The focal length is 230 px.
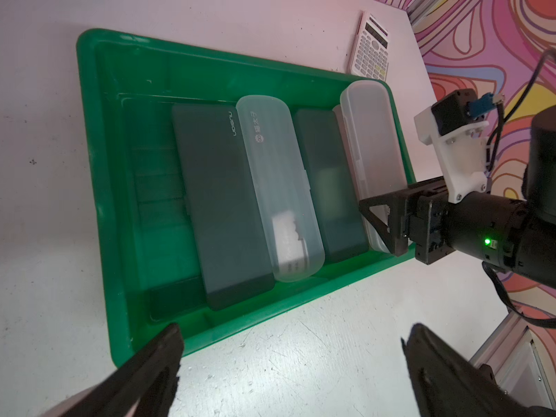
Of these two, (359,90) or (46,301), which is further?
(359,90)

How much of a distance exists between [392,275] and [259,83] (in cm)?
32.6

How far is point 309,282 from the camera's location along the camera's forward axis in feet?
0.82

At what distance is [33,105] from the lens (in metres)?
0.22

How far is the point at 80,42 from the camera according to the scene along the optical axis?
7.44 inches

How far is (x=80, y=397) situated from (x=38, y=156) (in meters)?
0.19

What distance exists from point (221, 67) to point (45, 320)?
0.26 m

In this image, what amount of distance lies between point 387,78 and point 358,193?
11.45 inches

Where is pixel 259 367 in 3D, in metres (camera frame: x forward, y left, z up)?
(0.254, 0.019, -0.160)

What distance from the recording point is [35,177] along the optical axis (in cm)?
21.2

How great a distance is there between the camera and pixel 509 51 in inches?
17.59

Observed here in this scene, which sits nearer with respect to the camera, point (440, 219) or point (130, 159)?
point (440, 219)

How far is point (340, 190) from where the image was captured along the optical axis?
0.31 metres

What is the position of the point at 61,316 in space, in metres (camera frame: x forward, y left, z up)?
(0.201, 0.173, -0.081)

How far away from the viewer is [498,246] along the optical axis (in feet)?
0.60

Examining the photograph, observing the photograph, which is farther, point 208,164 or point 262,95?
point 262,95

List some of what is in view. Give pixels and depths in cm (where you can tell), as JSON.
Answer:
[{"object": "green storage box", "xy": [247, 318], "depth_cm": 20.0}, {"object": "clear frosted pencil case", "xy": [371, 137]}]

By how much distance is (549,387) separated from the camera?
0.48 metres
